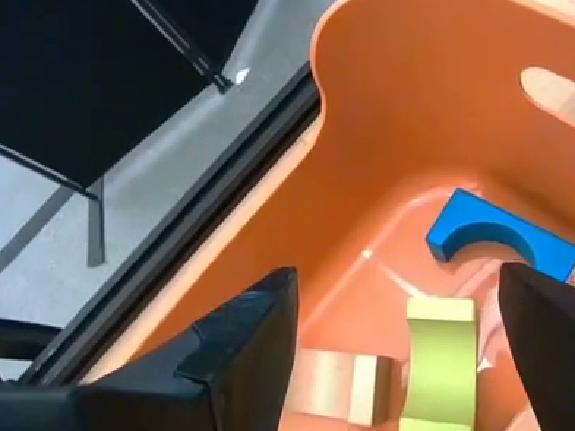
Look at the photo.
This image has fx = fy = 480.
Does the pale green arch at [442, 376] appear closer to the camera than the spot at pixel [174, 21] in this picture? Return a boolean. true
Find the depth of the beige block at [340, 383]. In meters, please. 0.208 meters
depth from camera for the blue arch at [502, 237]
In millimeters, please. 206 millimeters
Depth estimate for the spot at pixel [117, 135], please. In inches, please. 56.5 inches
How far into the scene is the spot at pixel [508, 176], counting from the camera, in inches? 8.2 inches
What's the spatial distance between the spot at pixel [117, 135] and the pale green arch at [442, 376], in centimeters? 138.8 centimeters
